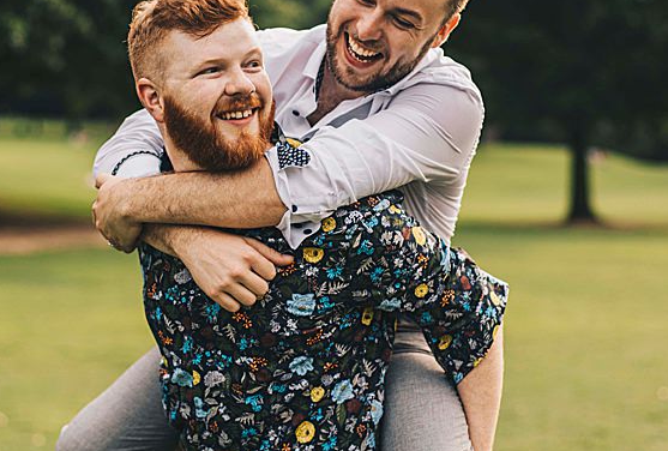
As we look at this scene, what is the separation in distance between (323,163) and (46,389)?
633 cm

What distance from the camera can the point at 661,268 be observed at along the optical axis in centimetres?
1677

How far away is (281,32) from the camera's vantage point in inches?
120

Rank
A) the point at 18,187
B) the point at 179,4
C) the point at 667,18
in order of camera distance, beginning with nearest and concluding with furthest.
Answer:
the point at 179,4, the point at 667,18, the point at 18,187

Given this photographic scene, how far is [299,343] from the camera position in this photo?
2421mm

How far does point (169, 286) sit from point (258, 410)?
328 mm

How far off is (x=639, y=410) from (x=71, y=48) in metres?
15.0

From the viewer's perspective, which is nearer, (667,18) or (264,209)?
(264,209)

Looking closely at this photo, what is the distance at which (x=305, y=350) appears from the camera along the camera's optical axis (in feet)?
7.98

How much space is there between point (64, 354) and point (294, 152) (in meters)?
7.50

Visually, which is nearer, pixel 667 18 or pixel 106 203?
pixel 106 203

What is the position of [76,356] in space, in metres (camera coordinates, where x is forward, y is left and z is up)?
(9.37, 2.11, -1.07)

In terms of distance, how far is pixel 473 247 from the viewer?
19.0 metres

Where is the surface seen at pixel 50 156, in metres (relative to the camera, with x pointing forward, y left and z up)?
(41.70, 10.37, 2.52)

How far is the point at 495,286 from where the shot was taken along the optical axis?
2657 mm

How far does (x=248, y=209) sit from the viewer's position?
2.36 metres

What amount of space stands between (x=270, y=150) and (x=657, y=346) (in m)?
8.60

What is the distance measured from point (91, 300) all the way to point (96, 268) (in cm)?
321

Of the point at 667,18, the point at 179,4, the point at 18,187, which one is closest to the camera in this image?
the point at 179,4

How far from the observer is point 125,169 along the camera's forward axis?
2614mm

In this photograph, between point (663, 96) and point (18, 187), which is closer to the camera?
point (663, 96)

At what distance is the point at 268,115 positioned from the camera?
94.8 inches

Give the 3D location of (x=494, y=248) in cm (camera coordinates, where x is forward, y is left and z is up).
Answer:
(1905, -265, -38)
